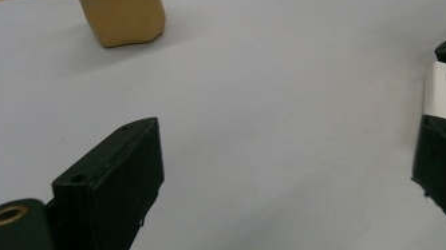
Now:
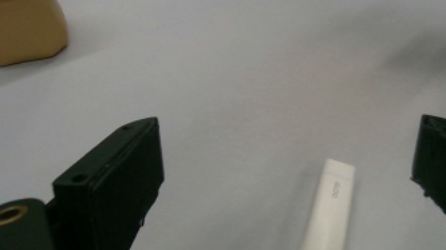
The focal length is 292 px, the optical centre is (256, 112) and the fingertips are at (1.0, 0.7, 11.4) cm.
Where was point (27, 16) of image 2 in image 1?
[137, 2]
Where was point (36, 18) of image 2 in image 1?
[144, 4]
